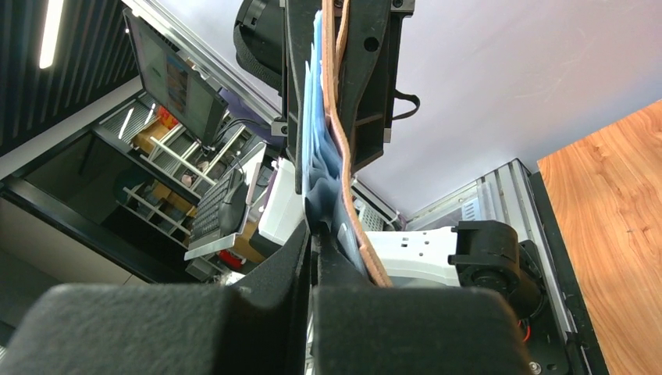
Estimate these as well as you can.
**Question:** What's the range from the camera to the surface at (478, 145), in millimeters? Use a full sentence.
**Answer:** From where the picture was taken, the surface at (478, 145) is about 660 millimeters away.

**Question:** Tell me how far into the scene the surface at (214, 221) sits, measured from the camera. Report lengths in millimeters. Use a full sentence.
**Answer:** The distance from the camera to the surface at (214, 221) is 675 millimeters.

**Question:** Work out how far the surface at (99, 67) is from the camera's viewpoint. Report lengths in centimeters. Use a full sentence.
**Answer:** The depth of the surface at (99, 67) is 388.1 centimeters.

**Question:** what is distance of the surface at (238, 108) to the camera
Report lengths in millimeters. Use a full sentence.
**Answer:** Relative to the camera, the surface at (238, 108) sits at a depth of 703 millimeters.

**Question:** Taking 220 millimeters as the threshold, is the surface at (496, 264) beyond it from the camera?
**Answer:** Yes

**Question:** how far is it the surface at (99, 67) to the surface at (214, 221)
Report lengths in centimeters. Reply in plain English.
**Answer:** Straight-line distance, the surface at (99, 67) to the surface at (214, 221): 428.0 centimeters.

